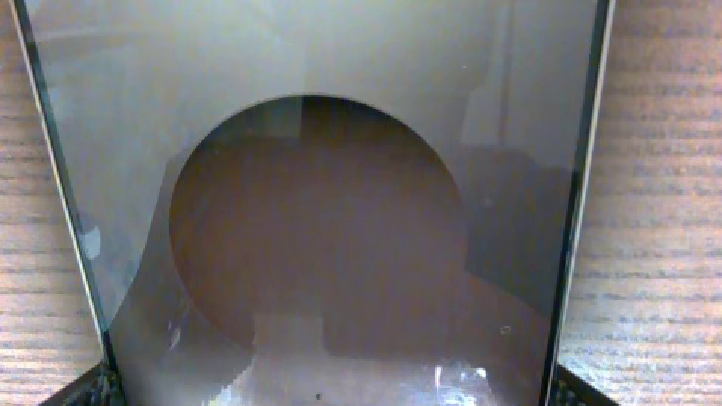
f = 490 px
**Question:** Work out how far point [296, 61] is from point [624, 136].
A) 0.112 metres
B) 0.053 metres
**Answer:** B

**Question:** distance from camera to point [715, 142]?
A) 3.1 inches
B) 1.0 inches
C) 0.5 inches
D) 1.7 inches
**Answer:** A

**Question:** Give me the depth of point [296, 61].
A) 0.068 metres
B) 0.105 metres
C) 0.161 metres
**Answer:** A

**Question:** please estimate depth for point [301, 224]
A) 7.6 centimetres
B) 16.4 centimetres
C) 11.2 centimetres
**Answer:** A

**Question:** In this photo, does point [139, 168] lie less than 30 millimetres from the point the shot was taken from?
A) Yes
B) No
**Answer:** B

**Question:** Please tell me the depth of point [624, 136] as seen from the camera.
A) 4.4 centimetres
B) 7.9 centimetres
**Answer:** B

